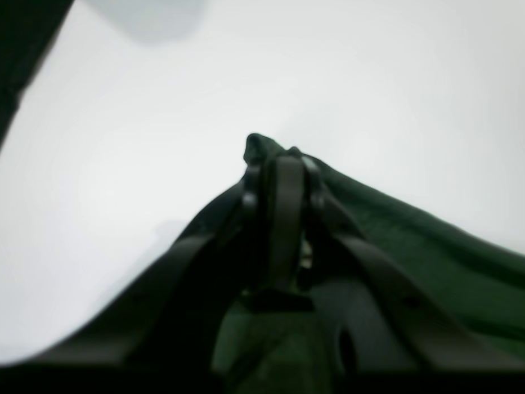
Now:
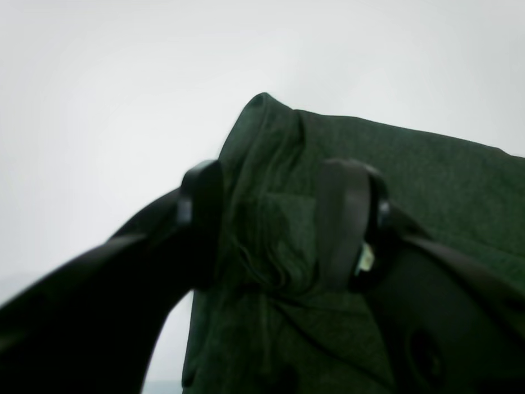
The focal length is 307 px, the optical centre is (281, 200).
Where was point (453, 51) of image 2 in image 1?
[414, 175]
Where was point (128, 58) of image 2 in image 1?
[121, 195]
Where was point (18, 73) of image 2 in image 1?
[17, 212]
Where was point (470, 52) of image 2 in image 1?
[429, 175]
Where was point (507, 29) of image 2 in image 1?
[459, 154]
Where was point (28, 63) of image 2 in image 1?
[28, 202]
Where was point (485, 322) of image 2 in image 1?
on the gripper
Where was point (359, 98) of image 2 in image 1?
hidden
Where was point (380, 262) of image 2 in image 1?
on the gripper
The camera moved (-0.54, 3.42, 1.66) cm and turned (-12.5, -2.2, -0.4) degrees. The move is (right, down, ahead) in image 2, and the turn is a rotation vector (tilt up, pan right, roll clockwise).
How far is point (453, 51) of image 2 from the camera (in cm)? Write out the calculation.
In image 1: (414, 175)
Lens distortion: small
Corrected for the turn = (414, 175) rotated by (12.5, 2.2, 0.4) degrees = (435, 105)
Disparity in y = 105 − 51 = 54 px
Pixels from centre = 105 − 200 = -95 px
Depth = (focal length × move down − pixels from centre × move ahead) / disparity = (307 × 3.42 − (-95) × 1.66) / 54 = (1049.94 − (-157.7)) / 54 = 1207.64 / 54 = 22.4 cm
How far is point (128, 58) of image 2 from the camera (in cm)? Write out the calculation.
In image 1: (121, 195)
Lens distortion: small
Corrected for the turn = (121, 195) rotated by (12.5, 2.2, 0.4) degrees = (132, 126)
Disparity in y = 126 − 58 = 68 px
Pixels from centre = 126 − 200 = -74 px
Depth = (focal length × move down − pixels from centre × move ahead) / disparity = (307 × 3.42 − (-74) × 1.66) / 68 = (1049.94 − (-122.84)) / 68 = 1172.78 / 68 = 17.2 cm
